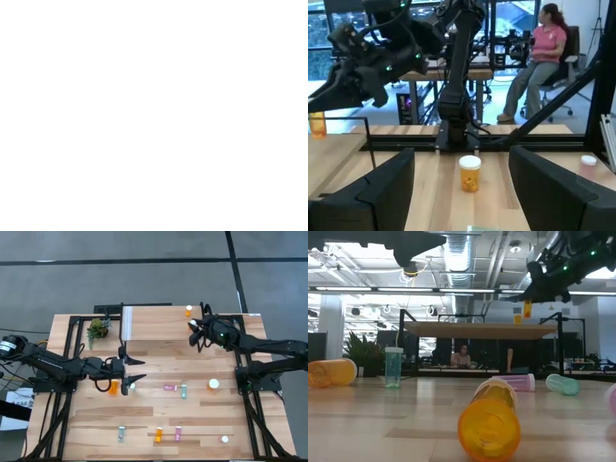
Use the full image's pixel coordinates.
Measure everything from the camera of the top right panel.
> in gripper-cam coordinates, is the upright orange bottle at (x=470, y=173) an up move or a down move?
down
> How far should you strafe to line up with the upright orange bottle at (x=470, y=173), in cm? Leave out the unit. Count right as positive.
4.9
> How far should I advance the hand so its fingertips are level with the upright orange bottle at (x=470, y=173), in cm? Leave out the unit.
30.0
